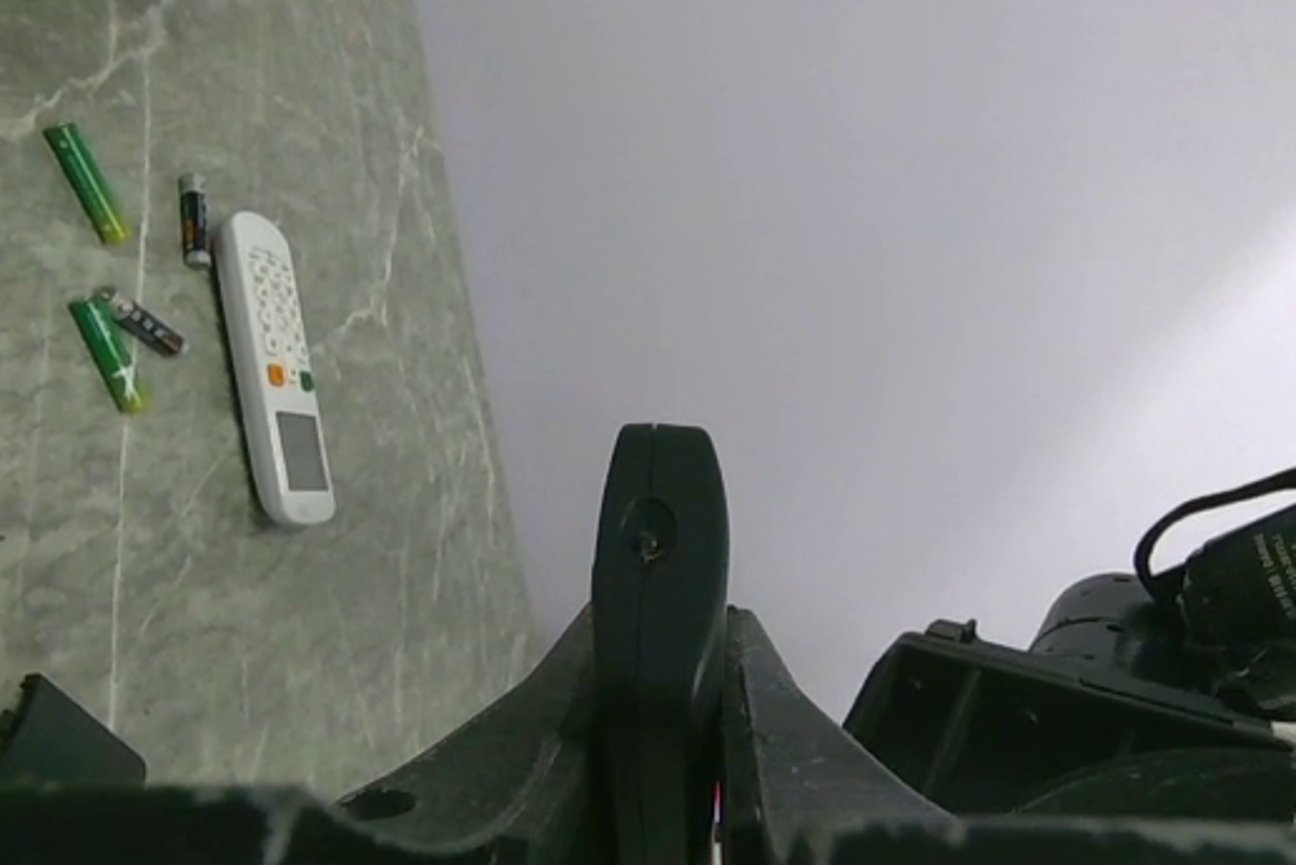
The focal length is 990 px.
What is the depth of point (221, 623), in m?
0.405
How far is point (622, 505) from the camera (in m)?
0.103
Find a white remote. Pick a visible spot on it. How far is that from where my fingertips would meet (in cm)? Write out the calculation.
Where the fingertips would meet: pixel (679, 624), depth: about 14.9 cm
White remote: pixel (251, 249), depth: about 44.0 cm
Ahead = object depth - fingertip depth = 44.0 - 14.9 = 29.1 cm
Right of the fingertips: about -20.5 cm
Down from the fingertips: about -13.4 cm
Straight-line distance = sqrt(ahead^2 + right^2 + down^2) = sqrt(29.1^2 + (-20.5)^2 + (-13.4)^2) = 38.0 cm
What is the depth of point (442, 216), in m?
0.772
